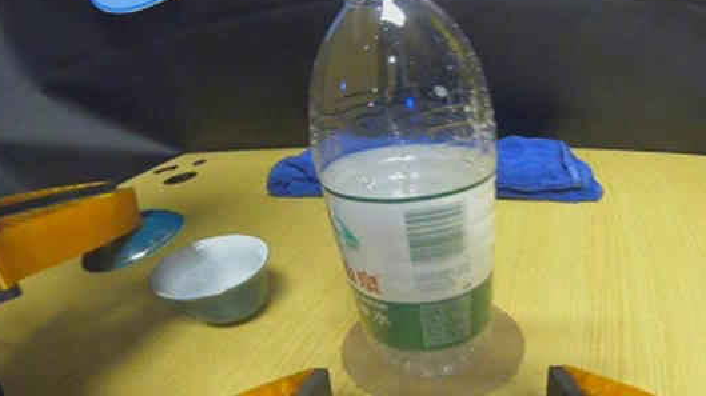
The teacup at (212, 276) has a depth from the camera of 29.6 centimetres.
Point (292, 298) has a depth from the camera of 30.0 centimetres.
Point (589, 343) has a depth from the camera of 20.4 centimetres.
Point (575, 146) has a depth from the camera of 50.6 centimetres.
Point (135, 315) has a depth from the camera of 30.2 centimetres.
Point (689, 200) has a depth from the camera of 33.2 centimetres.
